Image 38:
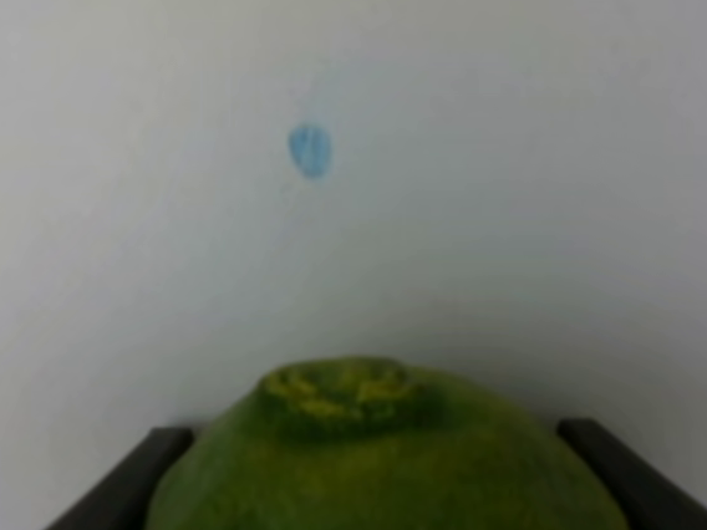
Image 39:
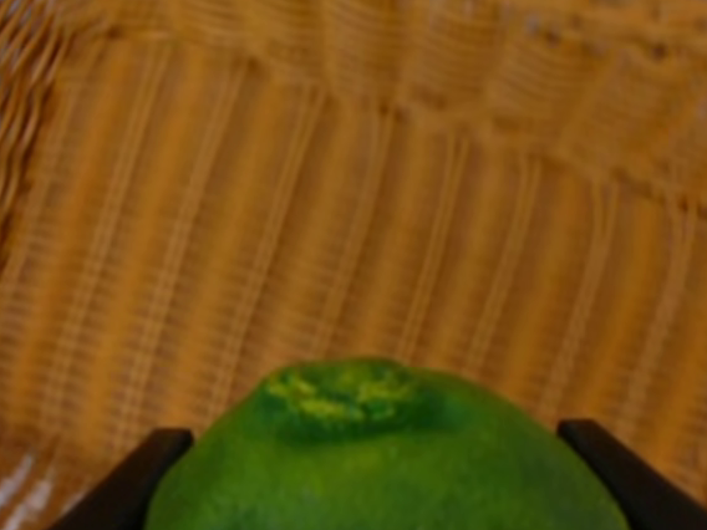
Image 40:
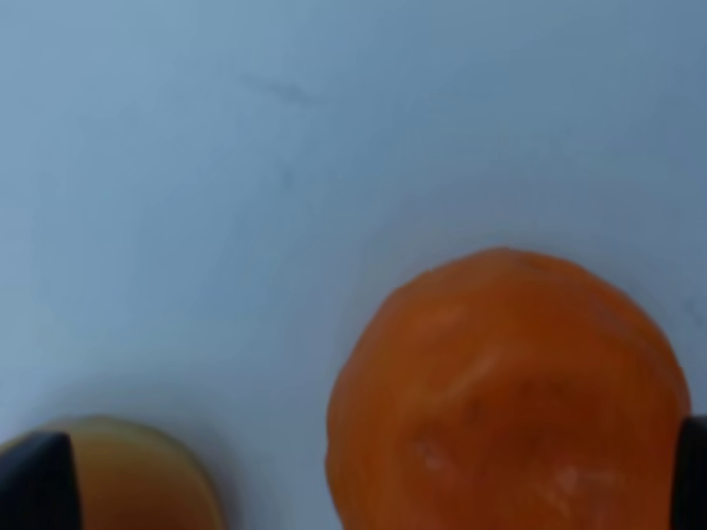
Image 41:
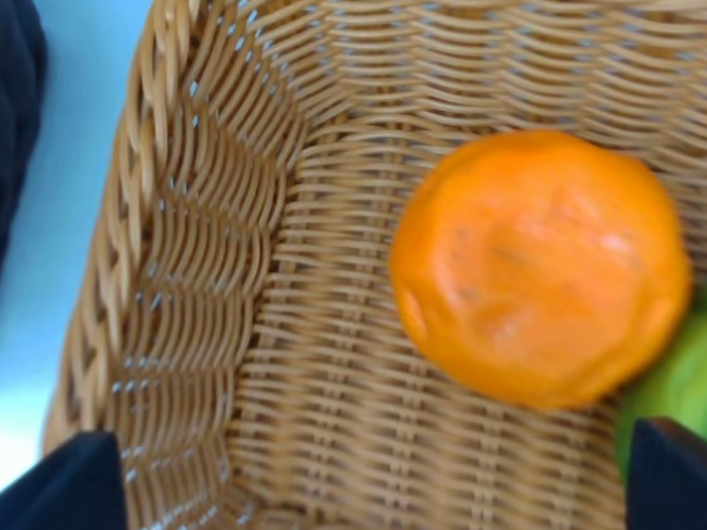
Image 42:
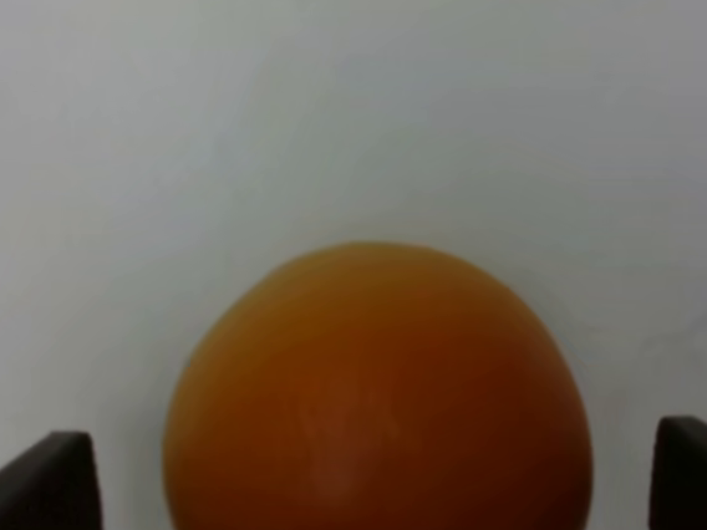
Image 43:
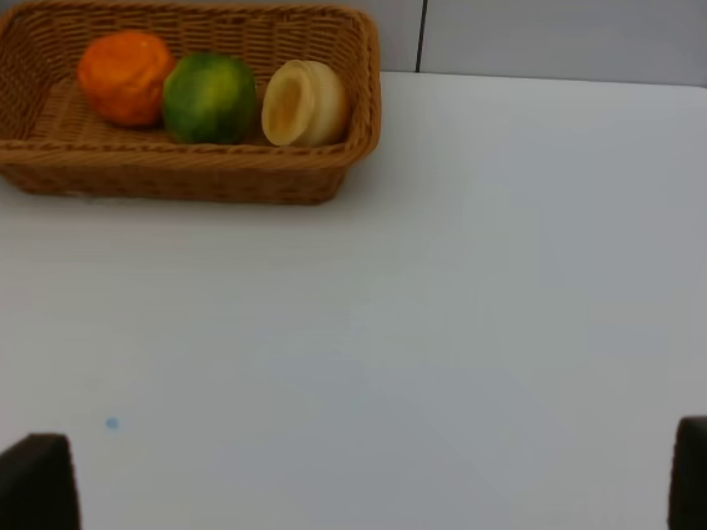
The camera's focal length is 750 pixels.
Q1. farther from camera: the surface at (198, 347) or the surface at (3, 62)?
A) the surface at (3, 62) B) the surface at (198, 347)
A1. A) the surface at (3, 62)

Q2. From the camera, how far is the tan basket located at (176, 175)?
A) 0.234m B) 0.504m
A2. B) 0.504m

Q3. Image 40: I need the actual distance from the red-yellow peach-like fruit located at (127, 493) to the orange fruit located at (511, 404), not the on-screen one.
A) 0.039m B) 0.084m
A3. B) 0.084m

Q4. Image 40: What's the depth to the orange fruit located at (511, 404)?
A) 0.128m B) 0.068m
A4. A) 0.128m

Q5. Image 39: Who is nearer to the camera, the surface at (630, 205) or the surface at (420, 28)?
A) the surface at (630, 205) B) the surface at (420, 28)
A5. B) the surface at (420, 28)

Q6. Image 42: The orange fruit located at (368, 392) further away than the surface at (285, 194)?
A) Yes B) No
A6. B) No

